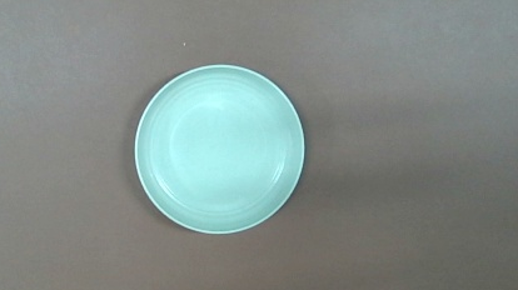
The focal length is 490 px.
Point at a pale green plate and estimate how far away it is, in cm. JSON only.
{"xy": [219, 140], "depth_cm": 53.5}
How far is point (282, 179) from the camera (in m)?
0.53
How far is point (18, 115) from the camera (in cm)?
53.1
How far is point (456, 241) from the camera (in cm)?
55.0
